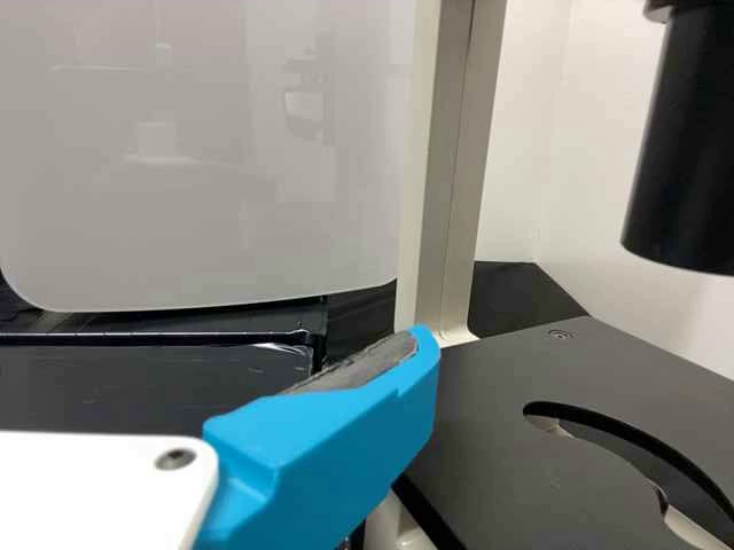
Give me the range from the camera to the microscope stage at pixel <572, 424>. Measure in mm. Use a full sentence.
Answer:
Seen from the camera, the microscope stage at pixel <572, 424> lies at a depth of 222 millimeters.
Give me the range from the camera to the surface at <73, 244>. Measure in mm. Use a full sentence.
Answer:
Seen from the camera, the surface at <73, 244> lies at a depth of 297 millimeters.
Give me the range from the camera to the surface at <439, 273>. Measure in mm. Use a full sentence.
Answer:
Seen from the camera, the surface at <439, 273> lies at a depth of 293 millimeters.
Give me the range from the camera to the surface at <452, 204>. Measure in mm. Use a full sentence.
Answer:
Seen from the camera, the surface at <452, 204> lies at a depth of 280 millimeters.
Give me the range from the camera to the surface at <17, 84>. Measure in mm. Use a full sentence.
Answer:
Seen from the camera, the surface at <17, 84> lies at a depth of 264 millimeters.
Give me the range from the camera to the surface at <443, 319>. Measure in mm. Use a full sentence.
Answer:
Seen from the camera, the surface at <443, 319> lies at a depth of 306 millimeters.
